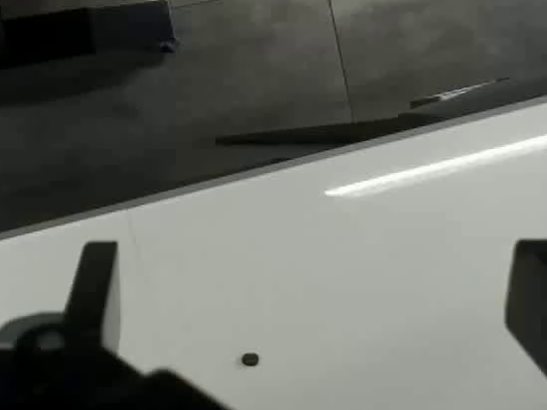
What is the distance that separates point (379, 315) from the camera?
18.75 inches

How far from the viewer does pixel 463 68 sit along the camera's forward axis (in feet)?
4.89

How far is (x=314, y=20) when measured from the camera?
1.39m

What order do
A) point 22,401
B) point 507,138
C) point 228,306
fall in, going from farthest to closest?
point 507,138, point 228,306, point 22,401

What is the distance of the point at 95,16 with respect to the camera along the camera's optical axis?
1.15 meters

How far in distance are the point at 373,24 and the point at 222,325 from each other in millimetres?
1093

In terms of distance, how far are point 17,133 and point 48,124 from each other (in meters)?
0.06

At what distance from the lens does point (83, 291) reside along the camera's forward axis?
0.13 meters

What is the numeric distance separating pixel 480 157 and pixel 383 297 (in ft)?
0.36

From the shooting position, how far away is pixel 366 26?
1.42m

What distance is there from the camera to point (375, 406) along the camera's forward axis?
1.572 ft

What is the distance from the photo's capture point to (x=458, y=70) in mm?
1488

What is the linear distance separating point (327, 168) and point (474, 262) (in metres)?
0.12

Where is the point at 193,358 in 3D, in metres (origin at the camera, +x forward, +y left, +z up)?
(0.439, 0.049, -0.093)

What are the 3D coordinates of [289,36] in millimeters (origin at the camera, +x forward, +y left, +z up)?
(1377, -28, 319)

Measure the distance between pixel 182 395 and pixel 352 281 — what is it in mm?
380

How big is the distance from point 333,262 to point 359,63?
1016 mm

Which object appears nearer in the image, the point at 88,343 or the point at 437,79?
the point at 88,343

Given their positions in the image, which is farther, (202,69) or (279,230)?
(202,69)

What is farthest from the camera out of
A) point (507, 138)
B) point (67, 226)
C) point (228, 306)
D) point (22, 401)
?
point (507, 138)

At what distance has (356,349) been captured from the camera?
1.550 ft

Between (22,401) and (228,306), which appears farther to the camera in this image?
(228,306)

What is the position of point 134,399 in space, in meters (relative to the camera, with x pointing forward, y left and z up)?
(0.094, 0.018, -0.025)
